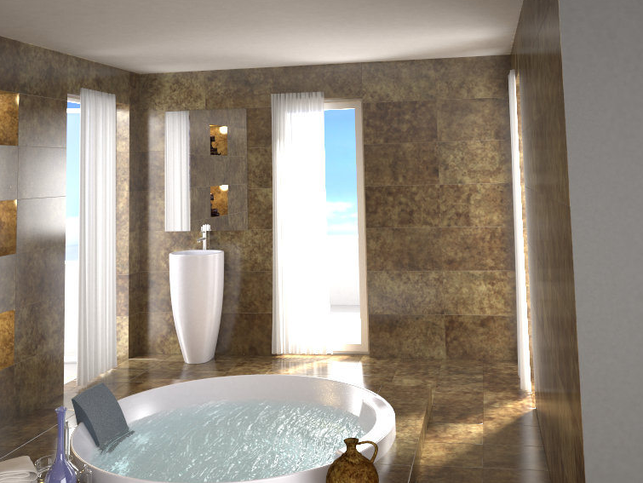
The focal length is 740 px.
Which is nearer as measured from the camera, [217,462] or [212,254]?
[217,462]

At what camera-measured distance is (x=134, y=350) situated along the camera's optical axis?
22.3ft

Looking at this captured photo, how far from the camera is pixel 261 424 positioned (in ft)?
15.3

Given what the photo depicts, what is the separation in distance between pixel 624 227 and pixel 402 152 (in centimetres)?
399

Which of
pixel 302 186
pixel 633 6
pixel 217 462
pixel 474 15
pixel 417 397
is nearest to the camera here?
pixel 633 6

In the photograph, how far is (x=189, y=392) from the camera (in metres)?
5.11

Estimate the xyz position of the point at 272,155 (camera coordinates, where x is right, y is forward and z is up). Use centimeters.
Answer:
(-43, 643, 75)

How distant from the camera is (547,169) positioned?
308 cm

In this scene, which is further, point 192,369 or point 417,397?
point 192,369

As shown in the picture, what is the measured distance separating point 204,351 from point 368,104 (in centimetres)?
248

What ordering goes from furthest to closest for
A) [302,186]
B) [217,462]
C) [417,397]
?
[302,186] → [417,397] → [217,462]

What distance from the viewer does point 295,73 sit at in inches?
250

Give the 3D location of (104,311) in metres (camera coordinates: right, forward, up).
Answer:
(-1.72, 6.14, -0.53)

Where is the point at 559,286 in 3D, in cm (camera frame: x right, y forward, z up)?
(91, 287, -17)

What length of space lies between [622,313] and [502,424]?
101 inches

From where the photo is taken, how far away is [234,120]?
651 centimetres

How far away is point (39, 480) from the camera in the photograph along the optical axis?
383 cm

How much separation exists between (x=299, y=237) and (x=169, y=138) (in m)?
1.49

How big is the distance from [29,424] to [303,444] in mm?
1923

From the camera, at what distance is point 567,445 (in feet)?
9.60

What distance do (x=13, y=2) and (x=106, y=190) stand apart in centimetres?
243

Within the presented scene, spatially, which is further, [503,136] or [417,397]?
[503,136]

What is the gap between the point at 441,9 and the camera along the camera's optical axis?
417 cm
